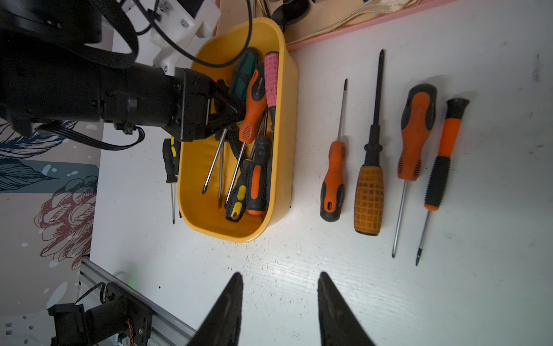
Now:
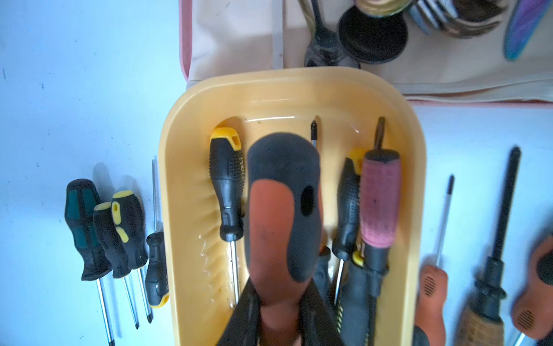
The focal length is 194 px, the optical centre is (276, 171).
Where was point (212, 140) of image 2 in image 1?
hidden
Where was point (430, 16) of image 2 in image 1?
out of view
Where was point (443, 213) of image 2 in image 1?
[343, 105]
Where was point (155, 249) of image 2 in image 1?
hidden
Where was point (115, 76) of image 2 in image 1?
hidden
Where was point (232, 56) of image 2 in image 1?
hidden
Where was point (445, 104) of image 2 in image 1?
[336, 37]
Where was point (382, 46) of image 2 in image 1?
[294, 16]
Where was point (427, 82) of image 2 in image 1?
[322, 28]
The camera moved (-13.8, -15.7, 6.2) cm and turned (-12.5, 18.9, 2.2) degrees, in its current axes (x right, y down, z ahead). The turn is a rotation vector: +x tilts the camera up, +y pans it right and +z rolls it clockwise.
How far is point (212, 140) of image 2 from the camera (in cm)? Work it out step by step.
In image 1: hidden, so can't triangulate
Estimated depth ≈ 16.2 cm
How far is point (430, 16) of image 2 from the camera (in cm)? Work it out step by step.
In image 1: out of view, so can't triangulate
Estimated depth ≈ 13.3 cm
